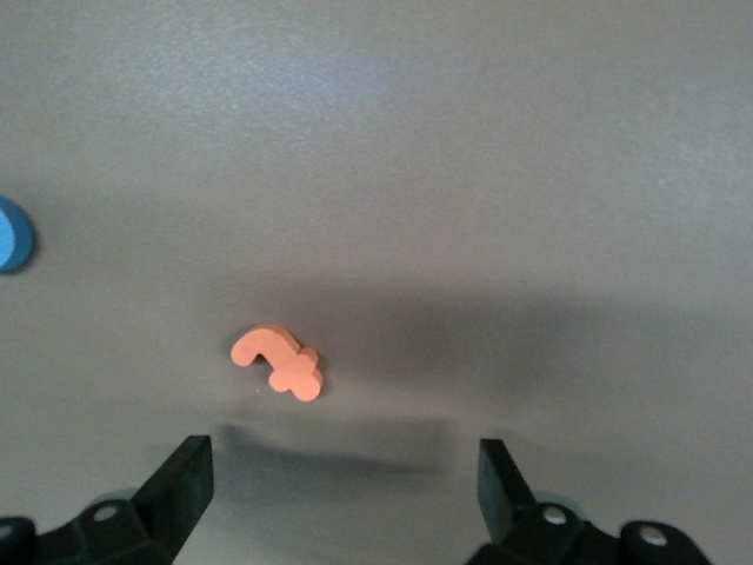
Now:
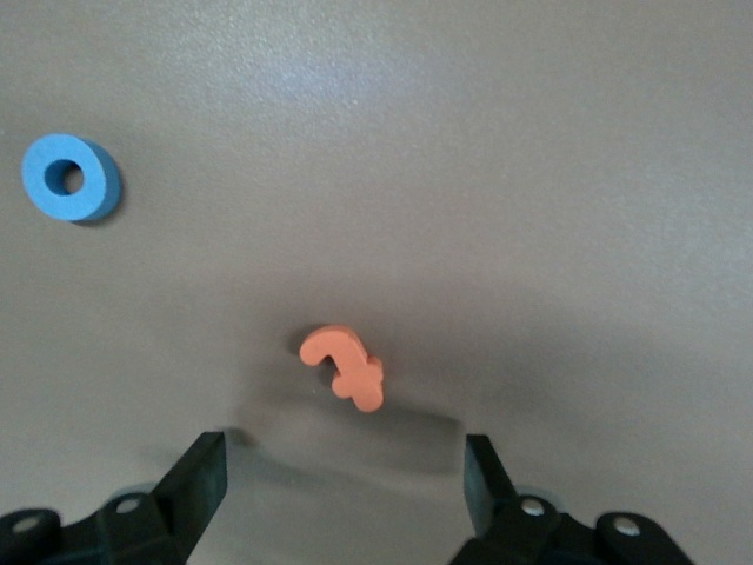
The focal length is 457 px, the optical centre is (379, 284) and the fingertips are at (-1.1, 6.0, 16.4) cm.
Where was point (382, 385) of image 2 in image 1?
[317, 373]
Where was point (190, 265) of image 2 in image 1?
[115, 293]
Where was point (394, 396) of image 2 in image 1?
[332, 381]
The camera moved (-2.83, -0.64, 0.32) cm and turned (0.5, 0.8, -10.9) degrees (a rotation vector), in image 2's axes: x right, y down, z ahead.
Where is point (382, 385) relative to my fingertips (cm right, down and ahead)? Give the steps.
Same point in image 1: (317, 373)
Lens distortion: small
Corrected for the turn = (317, 373) rotated by (-0.5, -0.8, 10.9) degrees = (294, 363)
Disparity in x = 294 − 382 = -88 px
Pixels from centre = 294 − 379 = -85 px
Depth = (focal length × move right − pixels from centre × move ahead) / disparity = (457 × (-2.83) − (-85) × 0.32) / (-88) = (-1293.31 − (-27.2)) / (-88) = -1266.11 / (-88) = 14.4 cm
Right of the camera = (x − centre x) × depth / focal length = (382 − 379) × 14.4 / 457 = 0.1 cm
Down from the camera = (y − centre y) × depth / focal length = (385 − 284) × 14.4 / 457 = 3.2 cm
Offset = (right, down, depth) − fingertips = (0.1, 3.2, 14.4) − (-1.1, 6.0, 16.4) = (1.2, -2.8, -2.0) cm
Between the fingers? no
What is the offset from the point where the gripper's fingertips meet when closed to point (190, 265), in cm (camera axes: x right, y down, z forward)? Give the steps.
Same point in image 1: (115, 293)
Lens distortion: small
Corrected for the turn = (115, 293) rotated by (-0.5, -0.8, 10.9) degrees = (109, 246)
Disparity in x = 109 − 190 = -81 px
Pixels from centre = 109 − 379 = -270 px
Depth = (focal length × move right − pixels from centre × move ahead) / disparity = (457 × (-2.83) − (-270) × 0.32) / (-81) = (-1293.31 − (-86.4)) / (-81) = -1206.91 / (-81) = 14.9 cm
Right of the camera = (x − centre x) × depth / focal length = (190 − 379) × 14.9 / 457 = -6.2 cm
Down from the camera = (y − centre y) × depth / focal length = (265 − 284) × 14.9 / 457 = -0.6 cm
Offset = (right, down, depth) − fingertips = (-6.2, -0.6, 14.9) − (-1.1, 6.0, 16.4) = (-5.1, -6.6, -1.5) cm
Between the fingers? no
